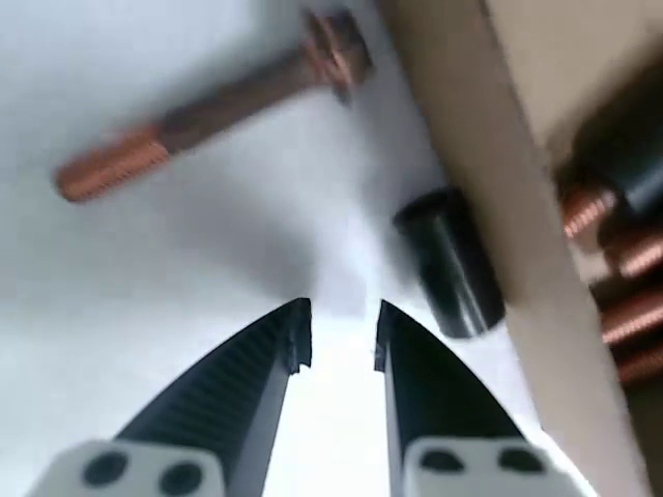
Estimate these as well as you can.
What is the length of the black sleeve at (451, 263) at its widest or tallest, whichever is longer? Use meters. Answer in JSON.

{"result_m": 0.038}

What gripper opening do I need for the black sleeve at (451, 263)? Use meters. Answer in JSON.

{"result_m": 0.017}

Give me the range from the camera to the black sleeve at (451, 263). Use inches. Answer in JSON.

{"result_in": 4.5}

